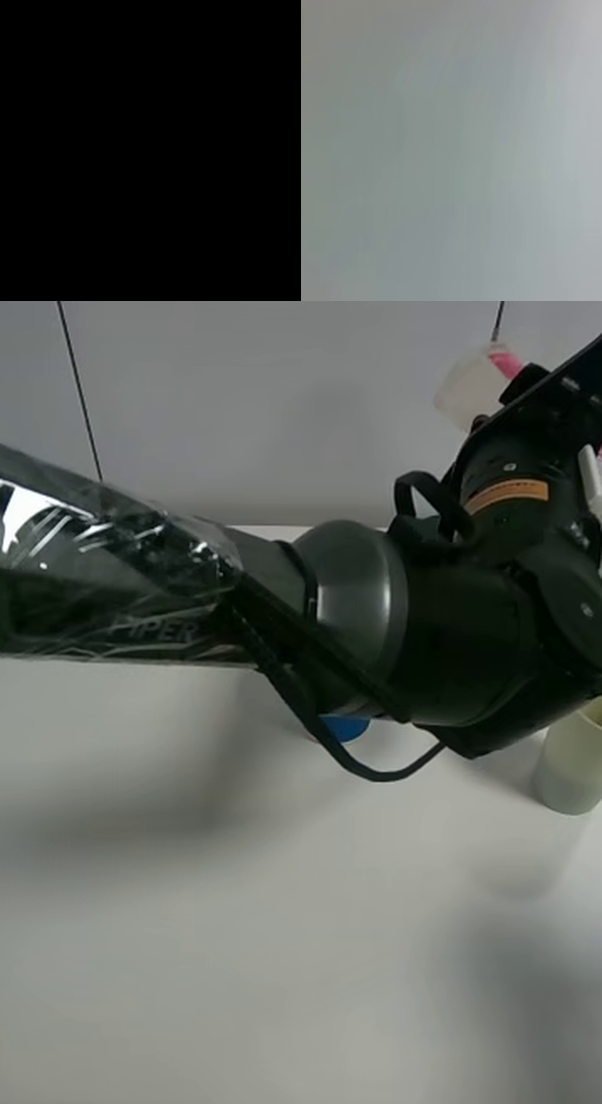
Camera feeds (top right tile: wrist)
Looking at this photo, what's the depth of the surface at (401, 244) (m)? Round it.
0.35m.
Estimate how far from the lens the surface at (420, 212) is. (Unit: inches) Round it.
14in.
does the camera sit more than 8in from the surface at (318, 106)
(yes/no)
Yes.
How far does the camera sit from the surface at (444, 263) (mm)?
345mm.
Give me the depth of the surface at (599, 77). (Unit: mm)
445mm.
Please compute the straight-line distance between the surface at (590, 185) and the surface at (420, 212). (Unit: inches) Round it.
5in.
